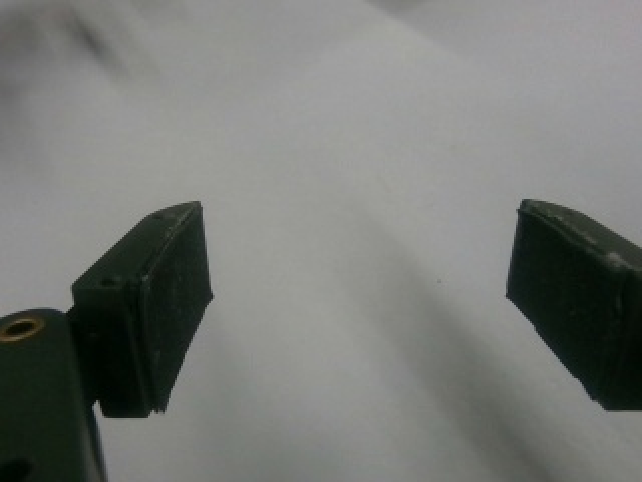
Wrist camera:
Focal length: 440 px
Prompt: How far into the scene is the surface at (530,117), counting from the camera (cm)? Use a full sentence.
Response: The depth of the surface at (530,117) is 17.5 centimetres.

Prompt: How far does the surface at (504,57) lie from the point of view of this shot (cm)? Use a full sentence.
Response: The distance from the camera to the surface at (504,57) is 19.5 centimetres.

Prompt: Tell me the distance from the viewpoint to the surface at (97,149). (Unit: cm) Use a full sentence.
Response: The camera sees the surface at (97,149) at a depth of 23.9 centimetres.

Prompt: What depth would a depth sensor at the camera report for the surface at (414,390) (cm)? Use a full sentence.
Response: Relative to the camera, the surface at (414,390) sits at a depth of 13.5 centimetres.

Prompt: Who's farther from the camera here, the surface at (524,254) or the surface at (269,89)? Use a full sentence.
Response: Out of the surface at (524,254) and the surface at (269,89), the one further from the camera is the surface at (269,89).

Prompt: So how far away from us is the surface at (436,149) in this picture (cm)? Use a full sentence.
Response: Measured from the camera, the surface at (436,149) is 17.9 centimetres away.

